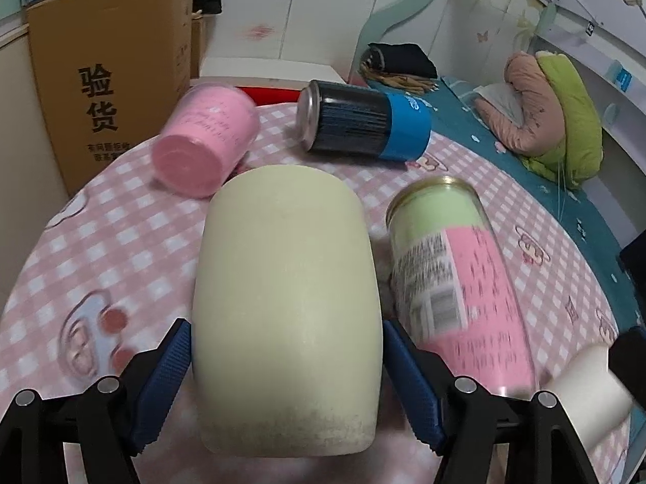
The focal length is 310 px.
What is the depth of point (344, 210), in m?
0.12
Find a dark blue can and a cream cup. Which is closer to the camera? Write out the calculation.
Dark blue can: pixel (363, 122), depth ≈ 23.5 cm
Cream cup: pixel (286, 299), depth ≈ 9.3 cm
Depths: 9.3 < 23.5
Closer: cream cup
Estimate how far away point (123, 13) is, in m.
0.53
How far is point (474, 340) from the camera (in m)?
0.10
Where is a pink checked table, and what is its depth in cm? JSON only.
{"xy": [123, 238], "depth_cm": 18.4}
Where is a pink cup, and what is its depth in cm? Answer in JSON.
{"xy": [205, 148], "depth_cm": 18.4}
